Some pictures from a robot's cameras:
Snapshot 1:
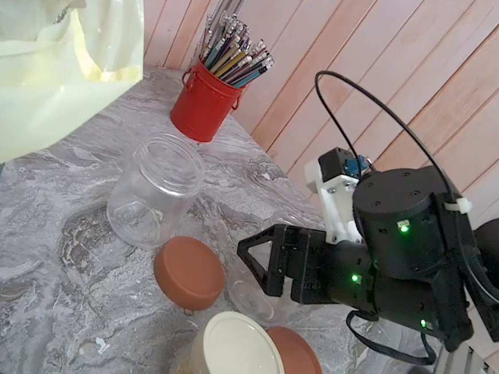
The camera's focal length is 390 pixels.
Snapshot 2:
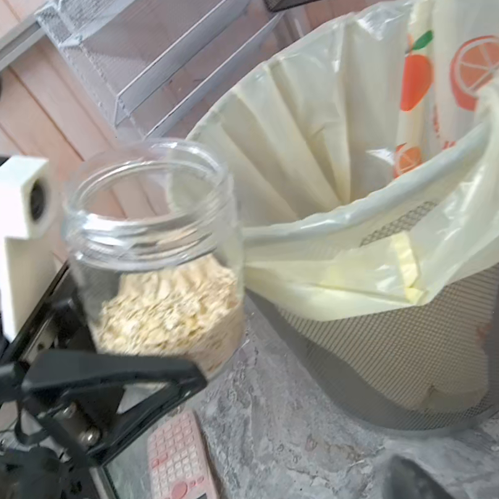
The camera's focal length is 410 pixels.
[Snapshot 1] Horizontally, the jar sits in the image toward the left.
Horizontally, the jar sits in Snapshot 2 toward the left.
